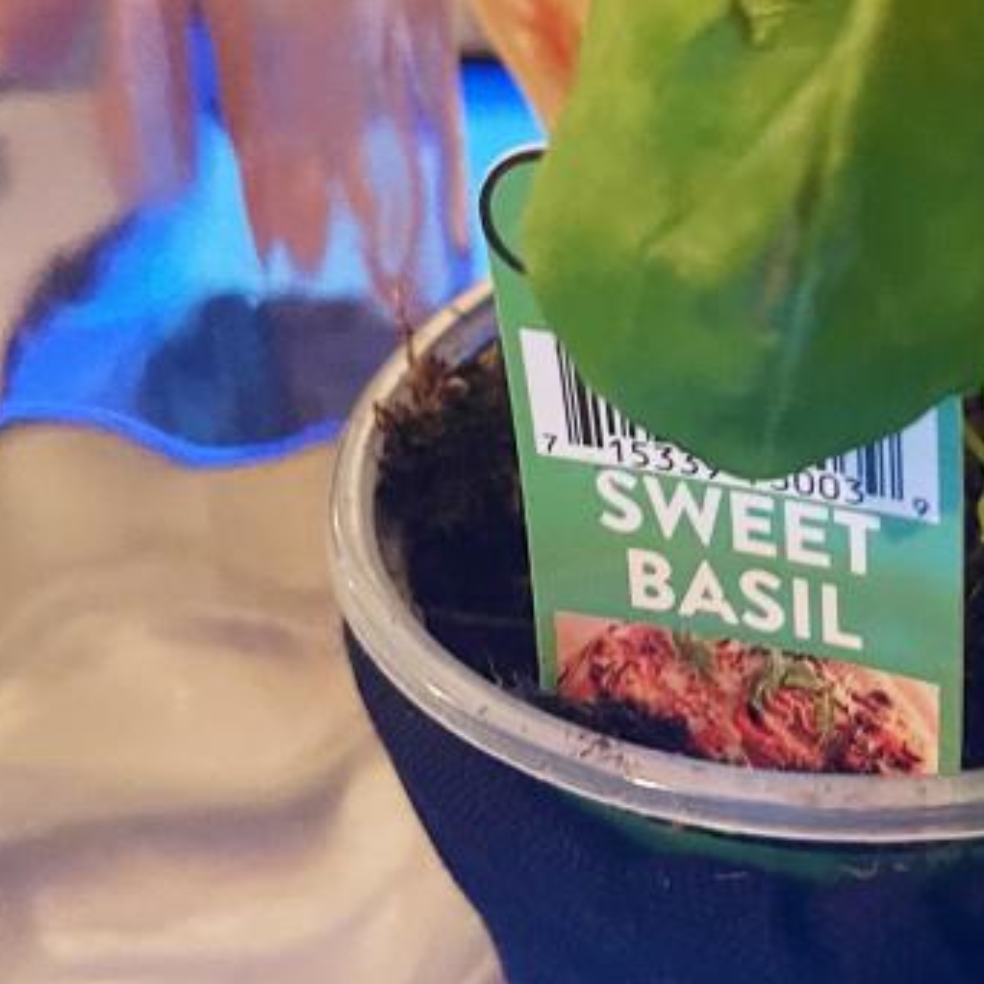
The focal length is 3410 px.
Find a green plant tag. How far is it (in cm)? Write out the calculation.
Location: (734, 567)
Edge pixels: (480, 209), (959, 745)
Size in pixels = √((959 - 480)² + (745 - 209)²) = 719 px
Physical size ≈ 6.9 cm
Distance from the camera = focal length × physical size / size in pixels = 3410 × 6.9 / 719 = 32.7 cm
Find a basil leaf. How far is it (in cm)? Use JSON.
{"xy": [942, 21], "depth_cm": 25.9}
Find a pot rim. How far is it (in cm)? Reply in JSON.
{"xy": [771, 786], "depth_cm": 31.7}
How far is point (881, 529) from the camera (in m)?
0.318
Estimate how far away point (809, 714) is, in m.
0.333
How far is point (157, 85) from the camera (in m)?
0.484
